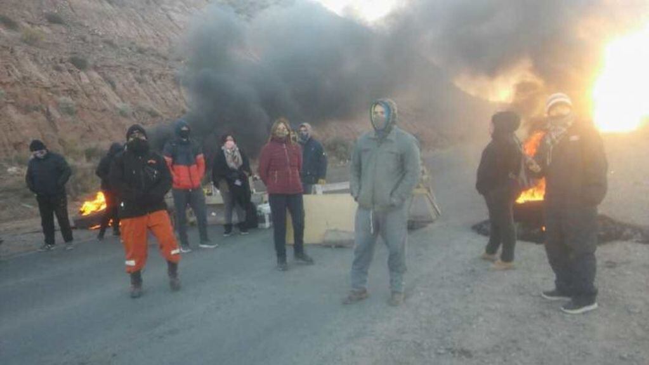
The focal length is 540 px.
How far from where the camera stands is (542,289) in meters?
5.00

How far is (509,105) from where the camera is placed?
55.8ft

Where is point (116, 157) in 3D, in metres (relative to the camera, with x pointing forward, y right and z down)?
(5.44, -2.08, -0.25)

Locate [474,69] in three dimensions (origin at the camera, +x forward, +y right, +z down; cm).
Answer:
(1734, 480, -360)

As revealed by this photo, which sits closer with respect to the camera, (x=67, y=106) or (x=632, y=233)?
(x=632, y=233)

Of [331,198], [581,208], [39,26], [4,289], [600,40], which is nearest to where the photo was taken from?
[581,208]

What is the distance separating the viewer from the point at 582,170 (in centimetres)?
430

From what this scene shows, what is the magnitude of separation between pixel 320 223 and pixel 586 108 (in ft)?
34.3

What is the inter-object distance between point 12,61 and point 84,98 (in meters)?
2.82

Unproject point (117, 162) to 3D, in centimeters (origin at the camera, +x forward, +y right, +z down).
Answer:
(541, -207, -20)

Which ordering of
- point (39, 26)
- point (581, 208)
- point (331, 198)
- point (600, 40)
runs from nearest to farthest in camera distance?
point (581, 208) → point (331, 198) → point (600, 40) → point (39, 26)

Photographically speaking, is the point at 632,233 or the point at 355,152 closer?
the point at 355,152

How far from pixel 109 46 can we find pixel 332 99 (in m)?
14.0

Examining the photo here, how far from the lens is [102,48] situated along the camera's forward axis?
26719mm

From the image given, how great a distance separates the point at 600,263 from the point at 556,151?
6.57ft

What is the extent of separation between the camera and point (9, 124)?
17969mm

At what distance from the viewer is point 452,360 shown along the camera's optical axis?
143 inches

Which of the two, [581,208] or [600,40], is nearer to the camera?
[581,208]

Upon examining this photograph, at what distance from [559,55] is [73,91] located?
17.8m

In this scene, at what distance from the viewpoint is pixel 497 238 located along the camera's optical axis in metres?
6.00

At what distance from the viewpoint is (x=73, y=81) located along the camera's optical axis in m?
22.3

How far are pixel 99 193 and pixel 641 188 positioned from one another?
37.0 ft

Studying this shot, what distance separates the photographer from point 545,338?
3.89m
